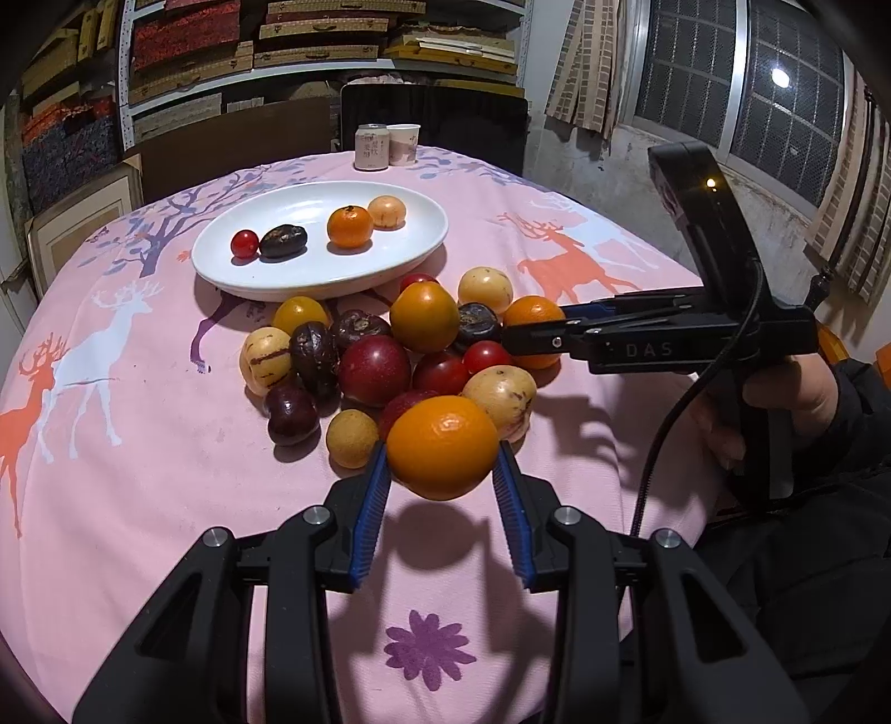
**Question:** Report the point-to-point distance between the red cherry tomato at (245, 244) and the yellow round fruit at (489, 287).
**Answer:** 22.8 centimeters

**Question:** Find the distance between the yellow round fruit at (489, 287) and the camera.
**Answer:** 24.6 centimeters

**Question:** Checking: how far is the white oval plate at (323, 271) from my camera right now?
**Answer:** 27.8 centimeters

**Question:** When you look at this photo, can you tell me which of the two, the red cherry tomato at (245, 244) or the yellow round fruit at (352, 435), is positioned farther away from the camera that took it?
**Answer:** The red cherry tomato

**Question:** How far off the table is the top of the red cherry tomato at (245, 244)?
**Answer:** 4.7 centimeters

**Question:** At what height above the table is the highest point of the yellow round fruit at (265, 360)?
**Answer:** 4.0 centimeters

